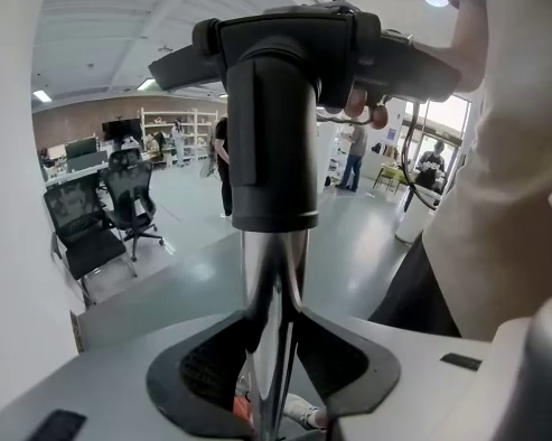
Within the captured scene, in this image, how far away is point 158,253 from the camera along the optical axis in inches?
66.14

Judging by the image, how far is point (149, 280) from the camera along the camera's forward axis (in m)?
1.09

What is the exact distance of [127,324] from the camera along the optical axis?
28.98 inches

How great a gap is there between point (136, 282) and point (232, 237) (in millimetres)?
1085

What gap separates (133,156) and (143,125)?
4.30 meters

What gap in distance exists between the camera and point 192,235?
206.5 centimetres

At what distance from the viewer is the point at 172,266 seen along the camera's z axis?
127.4 cm

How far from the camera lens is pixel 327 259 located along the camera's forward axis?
185.6cm

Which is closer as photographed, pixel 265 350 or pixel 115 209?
pixel 265 350

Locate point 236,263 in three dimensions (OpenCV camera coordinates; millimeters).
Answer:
(-348, 383, 1448)

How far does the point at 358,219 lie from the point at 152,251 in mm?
3088

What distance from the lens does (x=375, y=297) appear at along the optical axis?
141.2 centimetres

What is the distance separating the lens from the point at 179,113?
4436mm

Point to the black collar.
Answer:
[272, 129]

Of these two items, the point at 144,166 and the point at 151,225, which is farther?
the point at 151,225

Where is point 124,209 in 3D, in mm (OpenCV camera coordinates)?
(-1496, -123, 1339)

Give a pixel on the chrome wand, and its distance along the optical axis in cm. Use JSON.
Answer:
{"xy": [272, 298], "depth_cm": 7.5}

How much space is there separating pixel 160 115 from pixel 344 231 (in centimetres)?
589.0

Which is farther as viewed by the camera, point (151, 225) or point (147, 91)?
point (147, 91)
